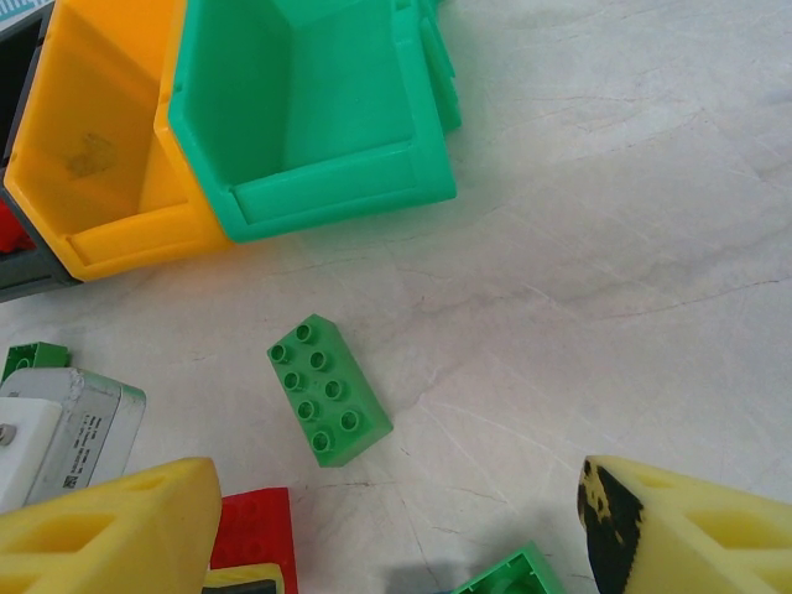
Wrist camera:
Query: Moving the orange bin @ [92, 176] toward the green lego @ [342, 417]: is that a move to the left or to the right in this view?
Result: right
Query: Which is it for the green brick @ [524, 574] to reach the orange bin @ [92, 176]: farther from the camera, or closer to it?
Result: farther
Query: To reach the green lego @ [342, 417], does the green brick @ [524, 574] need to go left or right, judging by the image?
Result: left
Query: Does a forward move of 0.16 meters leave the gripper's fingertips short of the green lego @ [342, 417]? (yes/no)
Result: No
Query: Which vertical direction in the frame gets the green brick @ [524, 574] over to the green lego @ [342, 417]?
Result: up
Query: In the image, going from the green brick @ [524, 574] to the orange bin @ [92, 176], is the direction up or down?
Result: up
